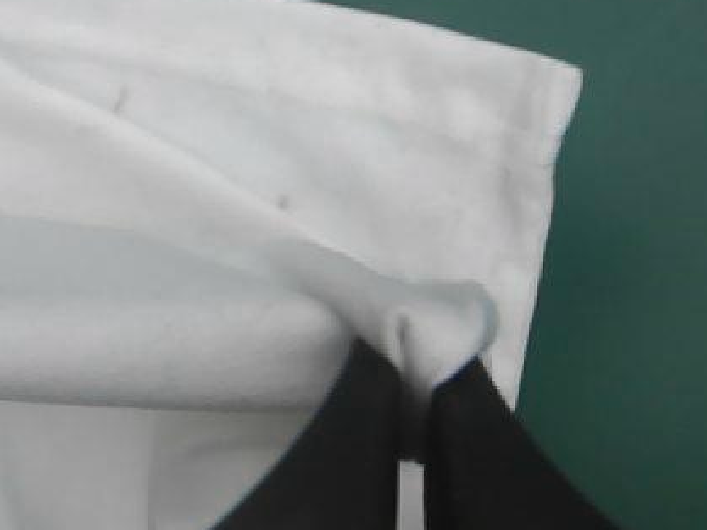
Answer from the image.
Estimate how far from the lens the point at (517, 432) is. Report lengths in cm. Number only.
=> 9.4
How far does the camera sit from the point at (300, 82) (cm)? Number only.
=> 19.8
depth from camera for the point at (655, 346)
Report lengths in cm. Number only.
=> 20.5
